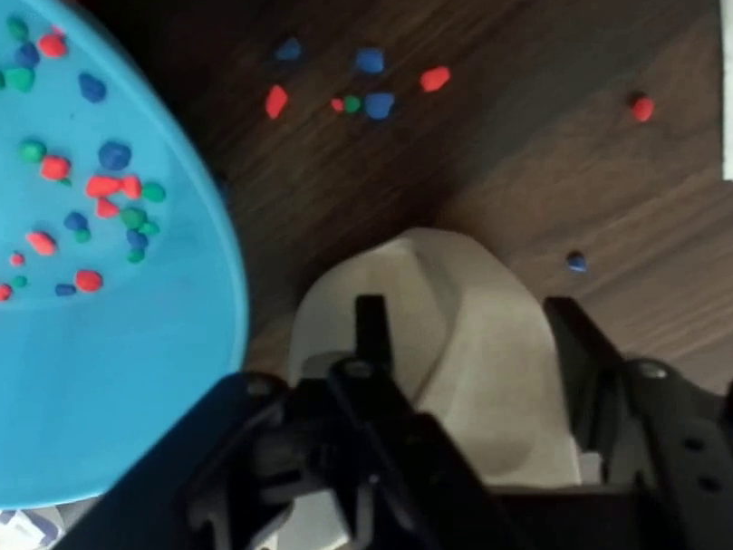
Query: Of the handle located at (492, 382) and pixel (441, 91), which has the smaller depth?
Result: the handle located at (492, 382)
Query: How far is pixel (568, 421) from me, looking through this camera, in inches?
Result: 6 in
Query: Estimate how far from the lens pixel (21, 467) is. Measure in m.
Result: 0.20 m
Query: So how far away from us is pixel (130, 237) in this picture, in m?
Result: 0.21 m
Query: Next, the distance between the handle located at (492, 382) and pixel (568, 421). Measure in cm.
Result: 2 cm
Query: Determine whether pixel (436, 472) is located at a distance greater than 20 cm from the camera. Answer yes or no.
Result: no
